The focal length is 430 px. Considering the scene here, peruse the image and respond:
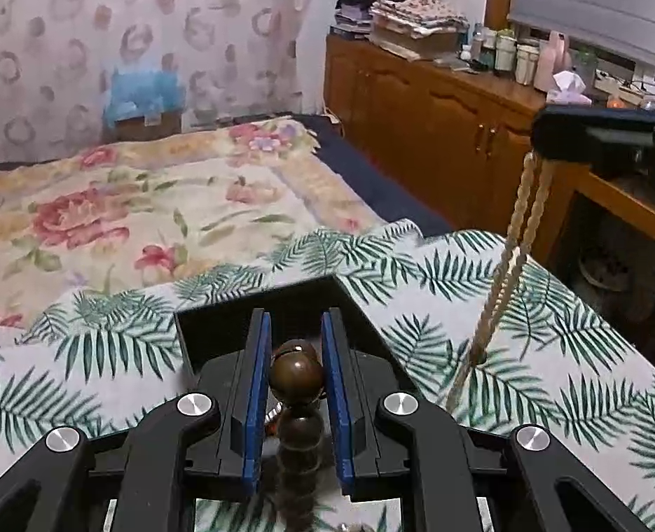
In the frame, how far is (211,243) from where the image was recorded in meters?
0.933

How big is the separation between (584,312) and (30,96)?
2109mm

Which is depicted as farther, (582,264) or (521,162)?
(582,264)

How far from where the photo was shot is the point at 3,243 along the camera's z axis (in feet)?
2.729

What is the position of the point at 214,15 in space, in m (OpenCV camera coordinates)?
(-0.528, -1.174, 1.735)

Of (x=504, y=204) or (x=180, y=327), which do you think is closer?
(x=180, y=327)

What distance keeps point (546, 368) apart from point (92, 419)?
37.9 cm

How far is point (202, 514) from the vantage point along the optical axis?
235 mm

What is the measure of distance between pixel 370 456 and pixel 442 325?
327mm

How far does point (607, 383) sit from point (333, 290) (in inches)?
10.94

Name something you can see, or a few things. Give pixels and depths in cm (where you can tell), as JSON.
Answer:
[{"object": "floral bedspread", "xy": [116, 222], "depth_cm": 95.9}, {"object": "black jewelry box", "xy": [291, 306], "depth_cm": 33.5}, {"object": "pale gold twisted chain", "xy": [515, 257]}, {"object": "brown bead bracelet", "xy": [298, 411]}, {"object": "palm-leaf cloth", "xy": [543, 348], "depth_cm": 37.0}]

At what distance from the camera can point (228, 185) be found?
1.145 m

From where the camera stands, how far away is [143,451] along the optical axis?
0.068 metres

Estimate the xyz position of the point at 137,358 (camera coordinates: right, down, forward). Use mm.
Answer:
(-153, 79, 324)

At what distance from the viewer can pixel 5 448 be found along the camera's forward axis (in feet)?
0.758

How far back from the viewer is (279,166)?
1265 millimetres

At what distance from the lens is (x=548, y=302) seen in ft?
1.372

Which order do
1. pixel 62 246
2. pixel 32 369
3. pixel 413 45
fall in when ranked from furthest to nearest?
1. pixel 413 45
2. pixel 62 246
3. pixel 32 369
